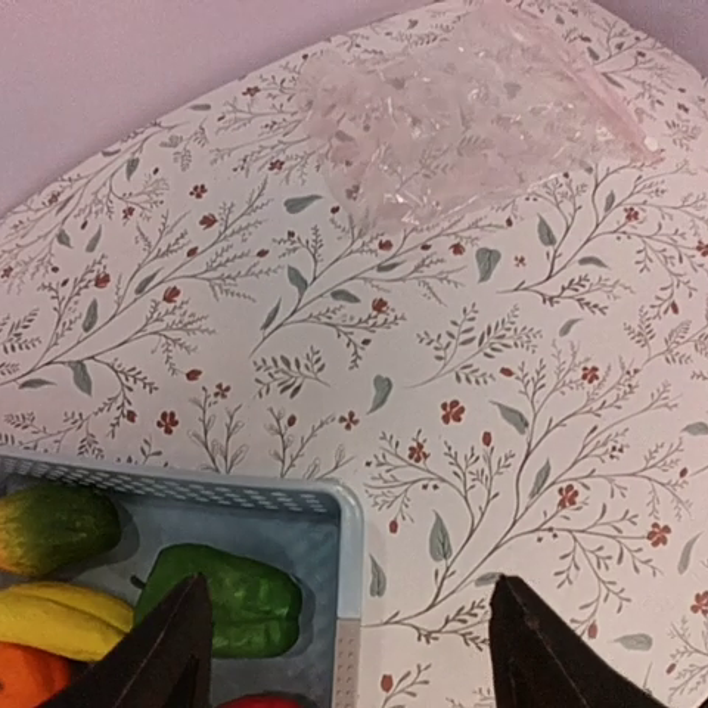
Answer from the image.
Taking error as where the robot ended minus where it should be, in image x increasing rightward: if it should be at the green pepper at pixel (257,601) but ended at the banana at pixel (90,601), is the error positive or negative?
Negative
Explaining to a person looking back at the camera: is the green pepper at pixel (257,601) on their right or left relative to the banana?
Left
